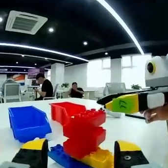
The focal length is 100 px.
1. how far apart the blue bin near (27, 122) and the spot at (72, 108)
23.0 cm
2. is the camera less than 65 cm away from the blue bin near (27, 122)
yes
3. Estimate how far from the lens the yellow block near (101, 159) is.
11.3 cm
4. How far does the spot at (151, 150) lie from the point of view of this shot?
19.1 cm
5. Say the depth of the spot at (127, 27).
228.9 cm
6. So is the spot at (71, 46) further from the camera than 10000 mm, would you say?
no
